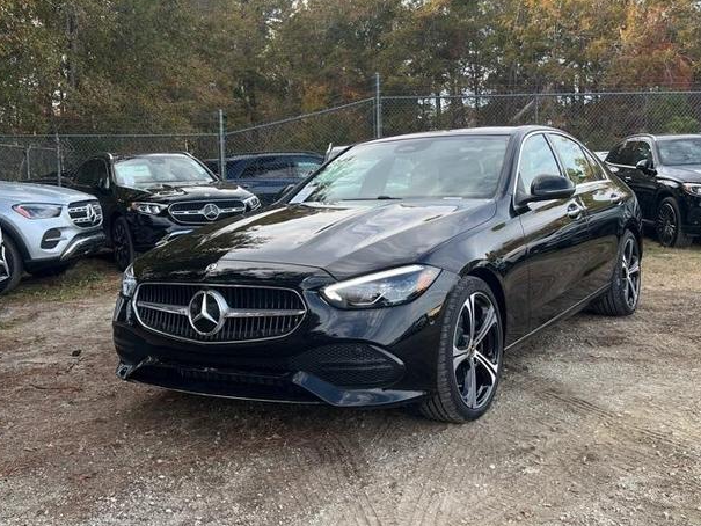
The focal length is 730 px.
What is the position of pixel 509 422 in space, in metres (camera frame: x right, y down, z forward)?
(0.80, 0.80, 3.70)

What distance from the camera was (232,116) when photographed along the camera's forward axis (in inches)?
1417

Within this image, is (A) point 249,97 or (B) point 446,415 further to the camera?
(A) point 249,97

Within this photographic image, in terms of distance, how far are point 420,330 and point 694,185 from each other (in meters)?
7.47

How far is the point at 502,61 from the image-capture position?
3236cm

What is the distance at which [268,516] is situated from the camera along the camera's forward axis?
9.46ft

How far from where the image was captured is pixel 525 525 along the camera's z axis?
273cm

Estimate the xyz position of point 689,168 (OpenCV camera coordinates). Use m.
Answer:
(4.61, -1.28, 9.81)

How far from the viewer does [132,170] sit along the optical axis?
397 inches

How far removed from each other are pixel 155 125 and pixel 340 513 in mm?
25032

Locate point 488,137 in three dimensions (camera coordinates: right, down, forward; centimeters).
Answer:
(91, -83, 483)

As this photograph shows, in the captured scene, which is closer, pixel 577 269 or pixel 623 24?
pixel 577 269

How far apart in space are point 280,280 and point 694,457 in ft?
6.53

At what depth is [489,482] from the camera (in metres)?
3.08

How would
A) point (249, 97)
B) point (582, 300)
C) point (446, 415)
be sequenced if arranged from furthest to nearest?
point (249, 97) → point (582, 300) → point (446, 415)

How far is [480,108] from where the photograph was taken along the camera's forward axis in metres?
18.2

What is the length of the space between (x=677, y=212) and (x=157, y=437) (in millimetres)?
8128

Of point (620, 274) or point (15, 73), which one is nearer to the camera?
point (620, 274)

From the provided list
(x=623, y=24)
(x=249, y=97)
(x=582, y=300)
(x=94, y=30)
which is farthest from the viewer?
(x=249, y=97)

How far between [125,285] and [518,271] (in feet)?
7.01

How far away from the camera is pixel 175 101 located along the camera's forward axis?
1130 inches

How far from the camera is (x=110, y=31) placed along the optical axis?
24287 mm

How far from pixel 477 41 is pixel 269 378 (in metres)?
31.6
